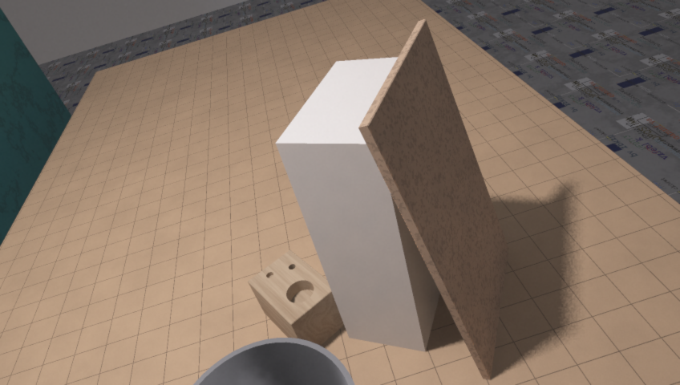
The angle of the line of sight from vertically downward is 53°.
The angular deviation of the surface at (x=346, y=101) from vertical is 90°.
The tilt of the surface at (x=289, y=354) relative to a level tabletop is 88°.
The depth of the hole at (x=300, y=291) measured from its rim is 13 mm.
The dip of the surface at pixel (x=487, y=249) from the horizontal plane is 77°.
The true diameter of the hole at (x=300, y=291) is 24 mm.
